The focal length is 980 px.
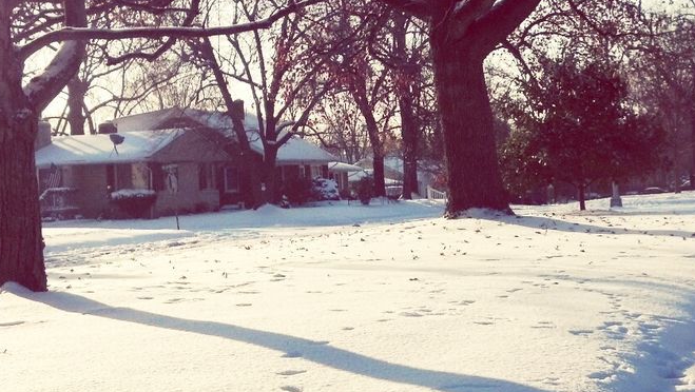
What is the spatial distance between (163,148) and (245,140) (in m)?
3.58

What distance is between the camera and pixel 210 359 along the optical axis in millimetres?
6303

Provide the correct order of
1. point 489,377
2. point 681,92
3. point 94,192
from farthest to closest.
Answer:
1. point 94,192
2. point 681,92
3. point 489,377

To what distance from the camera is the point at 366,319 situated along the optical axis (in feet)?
24.9

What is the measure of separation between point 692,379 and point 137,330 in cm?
405

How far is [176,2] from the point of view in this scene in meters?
13.6

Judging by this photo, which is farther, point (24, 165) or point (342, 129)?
point (342, 129)

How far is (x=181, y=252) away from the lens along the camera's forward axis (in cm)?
1954

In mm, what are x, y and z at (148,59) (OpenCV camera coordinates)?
(-2528, -1760, 12895)

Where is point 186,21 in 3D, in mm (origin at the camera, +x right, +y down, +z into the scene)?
(-2026, -2217, 12655)

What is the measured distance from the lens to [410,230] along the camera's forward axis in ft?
55.6

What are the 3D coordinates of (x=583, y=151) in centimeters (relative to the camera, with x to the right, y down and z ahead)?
(624, -117, 2547)

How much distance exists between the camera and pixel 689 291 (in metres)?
8.95

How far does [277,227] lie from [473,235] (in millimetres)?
17242

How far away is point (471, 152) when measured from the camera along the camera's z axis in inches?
673

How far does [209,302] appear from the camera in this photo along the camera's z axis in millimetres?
9133

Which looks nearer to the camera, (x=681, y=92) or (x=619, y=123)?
(x=619, y=123)

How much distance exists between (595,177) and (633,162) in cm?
112

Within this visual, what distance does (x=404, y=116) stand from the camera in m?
21.2

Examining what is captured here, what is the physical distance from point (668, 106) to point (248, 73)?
19179mm

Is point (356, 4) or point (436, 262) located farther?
point (356, 4)

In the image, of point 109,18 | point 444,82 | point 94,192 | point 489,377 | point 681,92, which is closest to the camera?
point 489,377

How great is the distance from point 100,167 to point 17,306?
3857 centimetres
